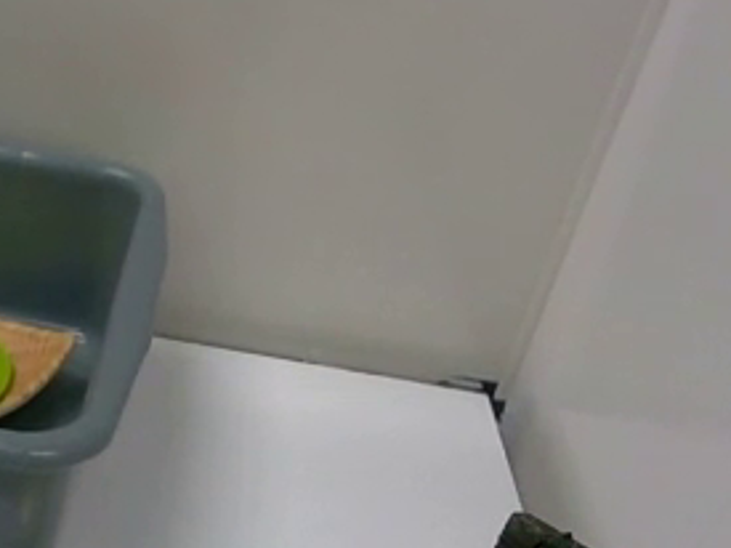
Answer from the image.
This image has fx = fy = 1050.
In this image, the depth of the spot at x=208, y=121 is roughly 82.1 cm.
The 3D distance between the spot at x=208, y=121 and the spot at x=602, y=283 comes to 32.4 cm.
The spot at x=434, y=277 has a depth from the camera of 90.4 cm.
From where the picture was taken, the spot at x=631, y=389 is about 73.0 cm away.
